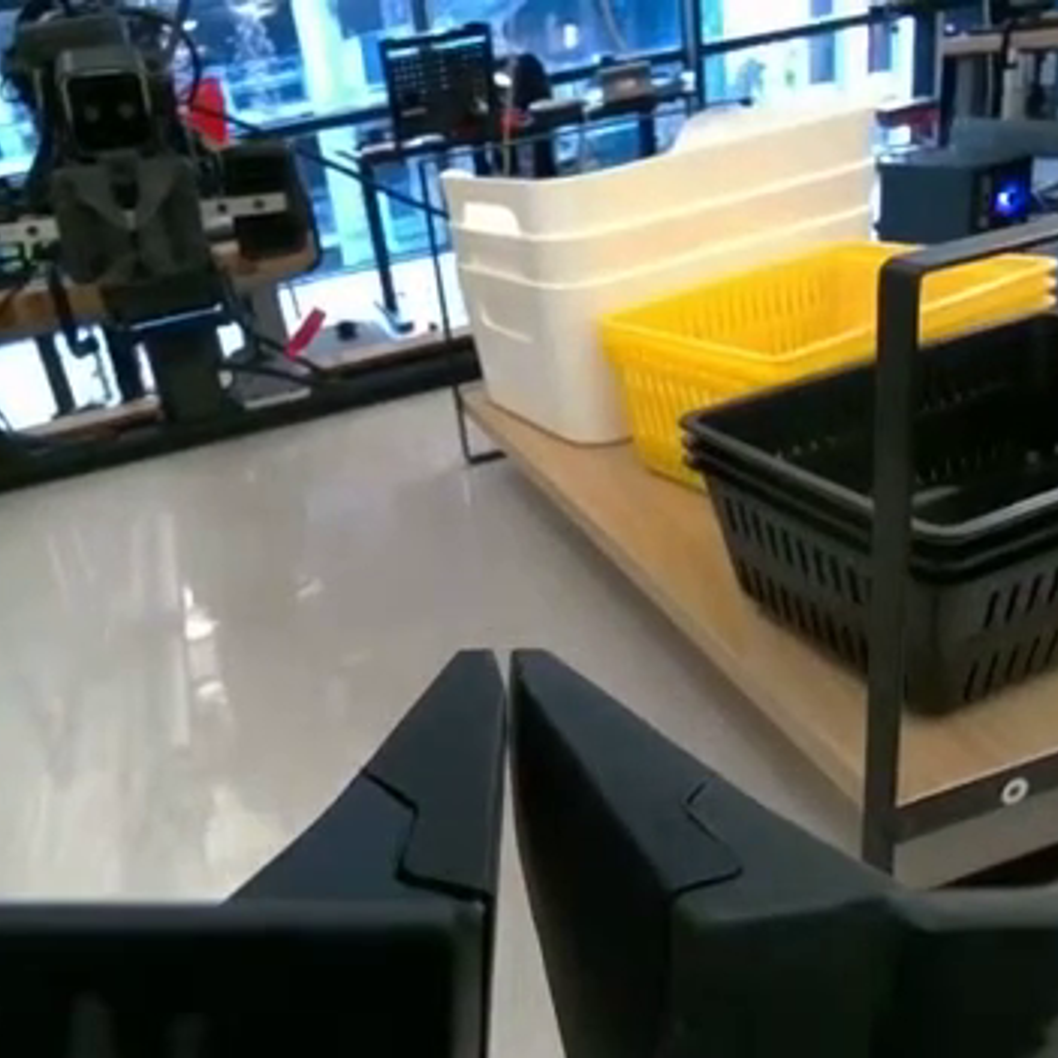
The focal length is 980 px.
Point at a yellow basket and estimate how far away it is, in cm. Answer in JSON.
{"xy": [773, 327], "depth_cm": 48.1}
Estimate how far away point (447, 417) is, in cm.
64.2
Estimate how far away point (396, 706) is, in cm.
37.6
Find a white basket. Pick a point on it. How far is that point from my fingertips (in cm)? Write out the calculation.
Where the fingertips would meet: pixel (523, 710), depth ≈ 10.9 cm
White basket: pixel (559, 257), depth ≈ 44.6 cm
Forward = object depth - fingertip depth = 44.6 - 10.9 = 33.7 cm
Right of the fingertips ≈ 4.9 cm
Down from the fingertips ≈ -14.9 cm
Total distance = √(forward² + right² + down²) = √(33.7² + 4.9² + (-14.9)²) = 37.2 cm
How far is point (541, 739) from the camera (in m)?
0.086
